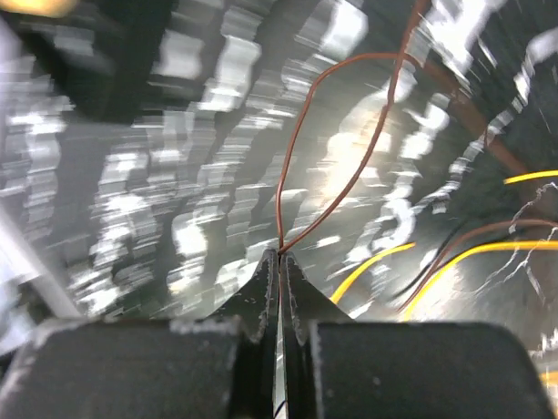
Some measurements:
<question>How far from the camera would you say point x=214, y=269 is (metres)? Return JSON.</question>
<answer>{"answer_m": 0.292}</answer>
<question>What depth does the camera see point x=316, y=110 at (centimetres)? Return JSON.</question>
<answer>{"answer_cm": 22.2}</answer>
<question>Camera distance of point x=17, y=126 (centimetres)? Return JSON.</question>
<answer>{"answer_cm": 42.6}</answer>
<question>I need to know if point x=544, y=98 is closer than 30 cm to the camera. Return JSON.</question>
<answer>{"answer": true}</answer>
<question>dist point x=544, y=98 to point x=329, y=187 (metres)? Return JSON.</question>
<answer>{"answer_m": 0.118}</answer>
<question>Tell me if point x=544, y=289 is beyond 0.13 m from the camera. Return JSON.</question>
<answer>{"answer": true}</answer>
